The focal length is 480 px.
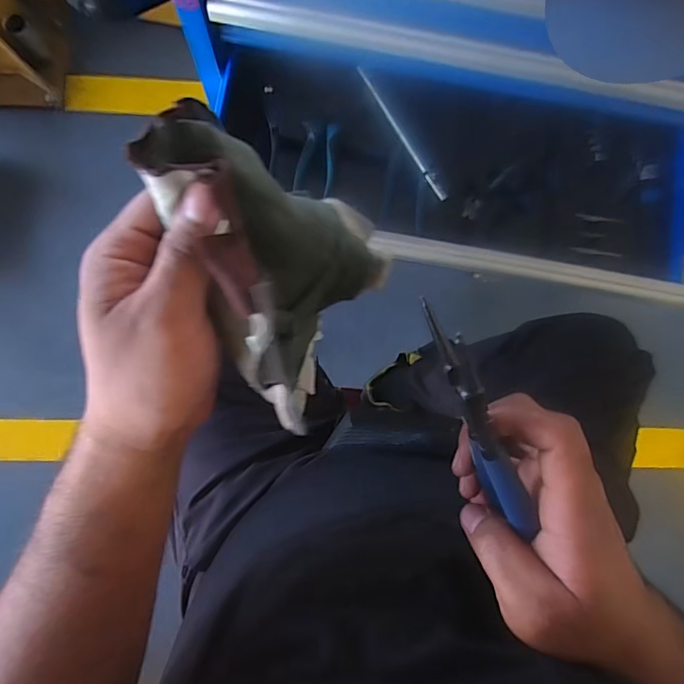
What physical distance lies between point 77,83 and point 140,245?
1.631 metres

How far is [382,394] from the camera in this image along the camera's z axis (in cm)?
98.0

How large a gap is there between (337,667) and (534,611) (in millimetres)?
97

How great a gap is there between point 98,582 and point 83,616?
19mm

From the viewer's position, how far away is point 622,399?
1.882 ft

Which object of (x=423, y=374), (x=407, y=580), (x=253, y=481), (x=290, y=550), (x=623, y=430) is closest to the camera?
(x=407, y=580)

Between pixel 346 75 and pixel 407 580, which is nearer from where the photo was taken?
pixel 407 580

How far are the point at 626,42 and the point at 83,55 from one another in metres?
1.282

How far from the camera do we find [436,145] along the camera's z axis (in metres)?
0.609

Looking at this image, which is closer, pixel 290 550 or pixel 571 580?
pixel 571 580

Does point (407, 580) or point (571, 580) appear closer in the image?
point (571, 580)

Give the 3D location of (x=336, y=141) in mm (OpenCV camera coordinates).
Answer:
(-7, -254, 613)

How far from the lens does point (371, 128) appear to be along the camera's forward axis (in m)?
0.610

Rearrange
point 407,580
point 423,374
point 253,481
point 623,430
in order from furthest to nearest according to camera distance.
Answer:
point 423,374 > point 623,430 > point 253,481 > point 407,580

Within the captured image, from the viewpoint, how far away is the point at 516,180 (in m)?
0.610

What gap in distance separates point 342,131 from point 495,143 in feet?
0.633

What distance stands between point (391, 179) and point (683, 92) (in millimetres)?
348

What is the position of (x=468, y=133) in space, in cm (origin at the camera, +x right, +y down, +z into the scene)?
(15.8, -26.2, 60.8)

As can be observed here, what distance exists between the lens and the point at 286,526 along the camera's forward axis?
345mm

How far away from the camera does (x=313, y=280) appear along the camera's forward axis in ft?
0.780

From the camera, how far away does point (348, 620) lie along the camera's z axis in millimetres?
252

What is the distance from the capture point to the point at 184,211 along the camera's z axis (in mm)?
200

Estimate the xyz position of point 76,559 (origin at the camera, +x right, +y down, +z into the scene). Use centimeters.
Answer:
(-12.8, 10.5, 23.3)
